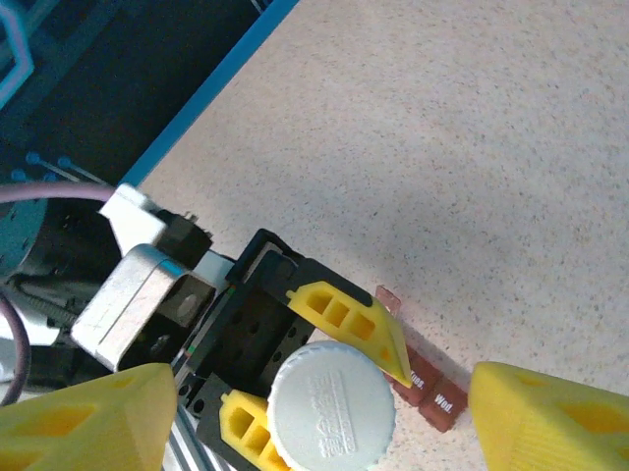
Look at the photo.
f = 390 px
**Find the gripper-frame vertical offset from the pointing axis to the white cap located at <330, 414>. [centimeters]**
Go 3 cm down.

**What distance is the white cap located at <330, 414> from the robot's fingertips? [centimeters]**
Estimated at 4 cm.

